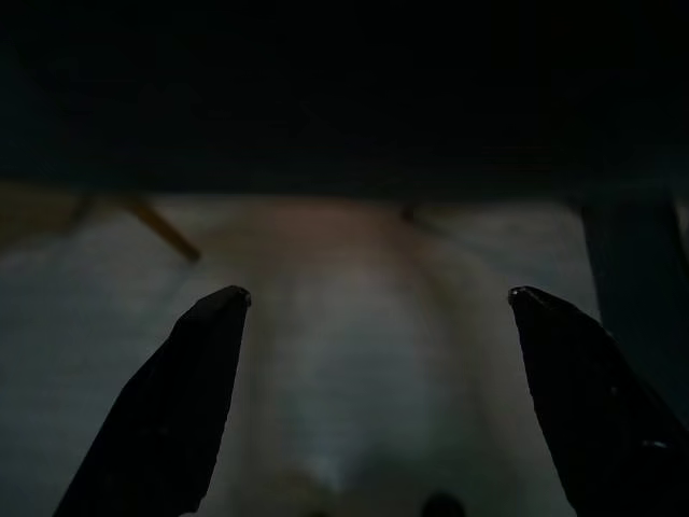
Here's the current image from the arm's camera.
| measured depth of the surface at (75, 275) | 85.9cm |
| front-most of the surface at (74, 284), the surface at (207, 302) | The surface at (207, 302) |
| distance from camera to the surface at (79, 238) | 87.9cm |
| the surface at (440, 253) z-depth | 85.3cm |
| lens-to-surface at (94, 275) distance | 85.7cm |
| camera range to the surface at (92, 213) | 89.3cm |
